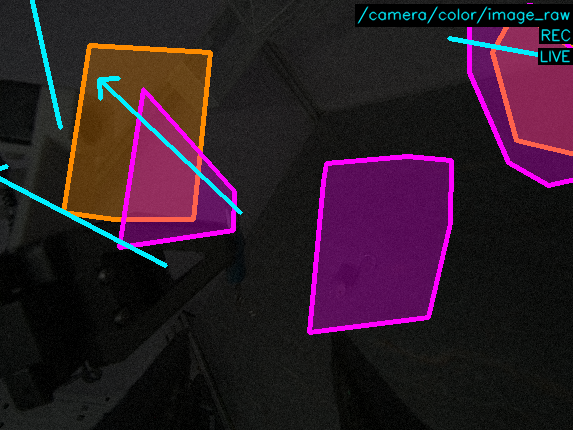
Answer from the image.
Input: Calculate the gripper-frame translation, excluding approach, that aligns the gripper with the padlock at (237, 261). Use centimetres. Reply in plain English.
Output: 1.1 cm left and 0.3 cm up, roughly.
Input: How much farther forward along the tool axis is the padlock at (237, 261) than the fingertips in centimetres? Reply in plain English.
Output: Roughly 4.5 cm ahead of the tips.
